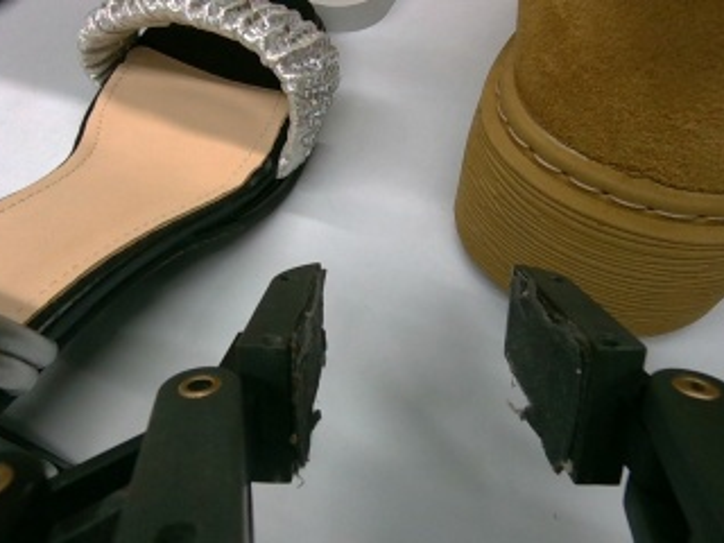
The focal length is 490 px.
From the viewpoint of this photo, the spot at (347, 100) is 19.5 cm away.
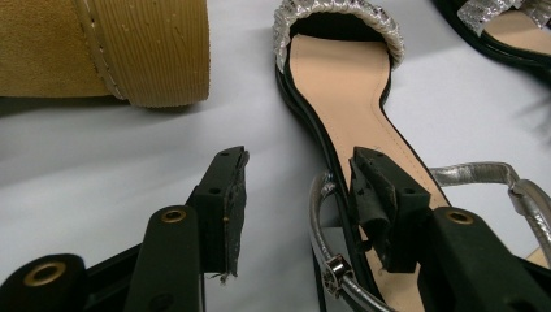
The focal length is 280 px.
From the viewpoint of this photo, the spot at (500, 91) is 25.2 cm away.
